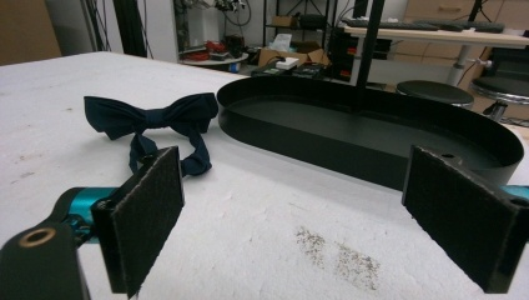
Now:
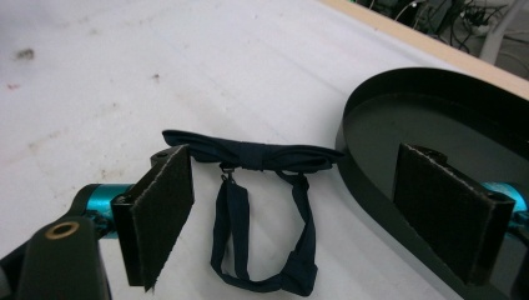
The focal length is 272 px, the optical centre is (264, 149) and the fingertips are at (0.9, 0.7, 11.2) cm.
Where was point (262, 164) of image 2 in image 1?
[163, 119]
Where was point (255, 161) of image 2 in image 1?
[158, 119]
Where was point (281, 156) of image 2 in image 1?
[175, 108]
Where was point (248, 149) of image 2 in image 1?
[152, 113]
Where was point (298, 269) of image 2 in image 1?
[196, 155]
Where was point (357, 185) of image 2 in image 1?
[236, 129]
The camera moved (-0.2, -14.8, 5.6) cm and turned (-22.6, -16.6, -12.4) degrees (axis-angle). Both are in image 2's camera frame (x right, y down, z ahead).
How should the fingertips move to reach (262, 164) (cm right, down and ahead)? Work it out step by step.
Same point in image 1: (163, 119)
Lens distortion: small
With the camera's turn undone = (163, 119) rotated by (22.6, 16.6, 12.4) degrees = (260, -10)
Disparity in y = -10 - 164 = -174 px
Pixels from centre = -10 - 149 = -159 px
Depth = (focal length * move down - pixels from centre * move ahead) / disparity = (272 * (-14.8) - (-159) * 5.6) / (-174) = (-4025.6 - (-890.4)) / (-174) = -3135.2 / (-174) = 18.0 cm
Right of the camera = (x - centre x) * depth / focal length = (262 - 264) * 18.0 / 272 = -0.1 cm
Down from the camera = (y - centre y) * depth / focal length = (164 - 149) * 18.0 / 272 = 1.0 cm
From the fingertips = (right, down, depth) - fingertips = (-0.1, 1.0, 18.0) - (0.9, 0.7, 11.2) = (-1.0, 0.3, 6.8) cm
Would the fingertips close on that exact spot? no
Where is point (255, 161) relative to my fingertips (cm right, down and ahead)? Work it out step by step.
Same point in image 1: (158, 119)
Lens distortion: small
With the camera's turn undone = (158, 119) rotated by (22.6, 16.6, 12.4) degrees = (255, -11)
Disparity in y = -11 - 161 = -172 px
Pixels from centre = -11 - 149 = -160 px
Depth = (focal length * move down - pixels from centre * move ahead) / disparity = (272 * (-14.8) - (-160) * 5.6) / (-172) = (-4025.6 - (-896)) / (-172) = -3129.6 / (-172) = 18.2 cm
Right of the camera = (x - centre x) * depth / focal length = (255 - 264) * 18.2 / 272 = -0.6 cm
Down from the camera = (y - centre y) * depth / focal length = (161 - 149) * 18.2 / 272 = 0.8 cm
From the fingertips = (right, down, depth) - fingertips = (-0.6, 0.8, 18.2) - (0.9, 0.7, 11.2) = (-1.5, 0.1, 7.0) cm
Would the fingertips close on that exact spot? no
